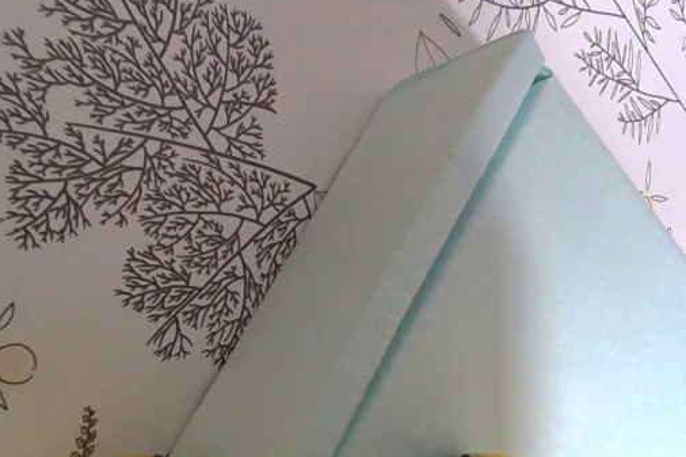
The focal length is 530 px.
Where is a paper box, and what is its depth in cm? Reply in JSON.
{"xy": [483, 293], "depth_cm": 8.7}
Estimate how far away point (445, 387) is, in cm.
8.6
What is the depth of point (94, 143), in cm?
9.3
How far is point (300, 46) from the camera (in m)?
0.11
